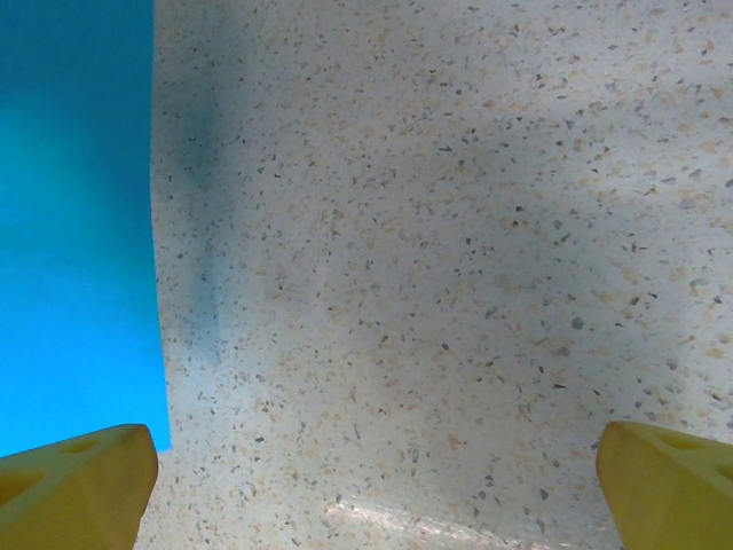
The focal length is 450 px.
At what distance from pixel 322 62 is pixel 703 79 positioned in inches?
5.92

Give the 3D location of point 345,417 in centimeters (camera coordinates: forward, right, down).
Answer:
(18.8, -1.0, 5.8)

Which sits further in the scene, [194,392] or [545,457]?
[194,392]

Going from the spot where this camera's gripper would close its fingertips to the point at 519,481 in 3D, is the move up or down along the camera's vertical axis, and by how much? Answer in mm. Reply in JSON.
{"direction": "down", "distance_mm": 34}

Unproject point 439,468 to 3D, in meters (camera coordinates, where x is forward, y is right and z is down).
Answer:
(0.166, 0.026, 0.070)

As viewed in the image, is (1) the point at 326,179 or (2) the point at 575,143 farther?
(1) the point at 326,179

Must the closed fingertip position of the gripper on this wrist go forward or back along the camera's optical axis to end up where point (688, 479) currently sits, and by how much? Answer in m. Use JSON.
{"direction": "back", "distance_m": 0.025}

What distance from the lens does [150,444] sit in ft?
0.309

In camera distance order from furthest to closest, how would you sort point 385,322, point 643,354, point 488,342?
point 385,322 > point 488,342 > point 643,354

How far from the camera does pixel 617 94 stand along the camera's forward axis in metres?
0.146

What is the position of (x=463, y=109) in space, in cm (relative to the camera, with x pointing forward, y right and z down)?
(17.3, 3.7, -6.6)

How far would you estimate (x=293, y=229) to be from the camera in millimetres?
210

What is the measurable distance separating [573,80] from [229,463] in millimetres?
221

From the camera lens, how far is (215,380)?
22.8cm

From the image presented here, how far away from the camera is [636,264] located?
0.458 ft

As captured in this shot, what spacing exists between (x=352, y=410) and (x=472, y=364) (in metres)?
0.056

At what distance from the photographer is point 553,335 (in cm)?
15.0

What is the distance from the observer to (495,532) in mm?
154

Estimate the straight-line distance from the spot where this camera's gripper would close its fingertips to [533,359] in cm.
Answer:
8.2

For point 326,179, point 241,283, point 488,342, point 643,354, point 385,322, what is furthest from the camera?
point 241,283

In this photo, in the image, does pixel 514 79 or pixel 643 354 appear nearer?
pixel 643 354

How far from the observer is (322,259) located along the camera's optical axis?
0.659ft

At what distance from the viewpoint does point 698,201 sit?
0.133 m

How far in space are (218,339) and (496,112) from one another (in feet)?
0.552

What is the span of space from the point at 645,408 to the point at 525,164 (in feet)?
0.291

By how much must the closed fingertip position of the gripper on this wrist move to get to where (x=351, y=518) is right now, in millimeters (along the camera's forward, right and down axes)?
(90, -8, 63)

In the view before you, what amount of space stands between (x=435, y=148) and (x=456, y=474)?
124 mm
